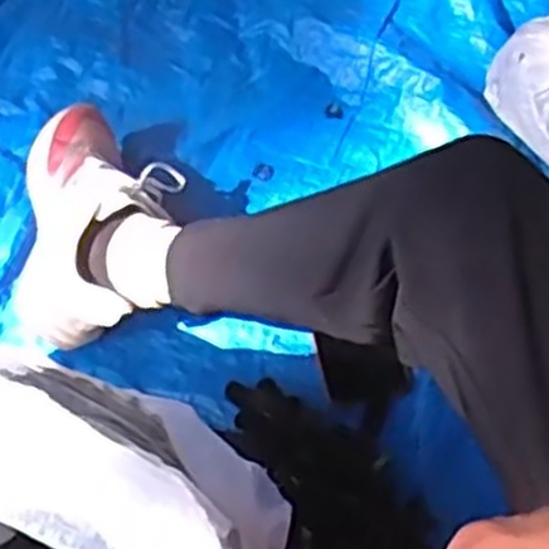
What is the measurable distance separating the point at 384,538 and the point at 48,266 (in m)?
0.37

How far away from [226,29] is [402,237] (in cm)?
56.1

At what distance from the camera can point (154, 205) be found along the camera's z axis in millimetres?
858

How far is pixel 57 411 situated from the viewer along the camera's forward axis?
46.6 centimetres

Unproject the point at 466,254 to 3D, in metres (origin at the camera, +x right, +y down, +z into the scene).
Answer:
(0.112, -0.012, 0.547)

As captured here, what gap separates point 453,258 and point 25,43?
676 millimetres

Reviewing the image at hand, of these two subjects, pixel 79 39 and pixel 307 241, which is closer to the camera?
pixel 307 241

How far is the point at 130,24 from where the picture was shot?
1077 mm

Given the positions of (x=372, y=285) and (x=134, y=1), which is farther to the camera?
(x=134, y=1)

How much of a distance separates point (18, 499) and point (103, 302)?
36.4 cm

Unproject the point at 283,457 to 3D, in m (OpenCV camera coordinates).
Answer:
(0.007, 0.140, 0.739)

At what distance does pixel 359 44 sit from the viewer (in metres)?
1.03

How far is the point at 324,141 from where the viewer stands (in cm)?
100.4

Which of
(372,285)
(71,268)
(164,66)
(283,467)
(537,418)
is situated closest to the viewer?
(537,418)

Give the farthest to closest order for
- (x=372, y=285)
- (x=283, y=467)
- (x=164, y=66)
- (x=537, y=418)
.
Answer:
(x=164, y=66), (x=283, y=467), (x=372, y=285), (x=537, y=418)

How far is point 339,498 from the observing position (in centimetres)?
72.7

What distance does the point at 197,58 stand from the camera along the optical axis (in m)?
1.06

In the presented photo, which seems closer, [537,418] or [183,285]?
[537,418]

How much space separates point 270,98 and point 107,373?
0.36 metres

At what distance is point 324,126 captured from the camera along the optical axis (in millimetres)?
1015

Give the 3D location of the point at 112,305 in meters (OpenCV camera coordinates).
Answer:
(-0.138, 0.026, 0.814)

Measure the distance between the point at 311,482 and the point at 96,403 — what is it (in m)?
0.24

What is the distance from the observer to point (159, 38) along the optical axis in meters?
1.07
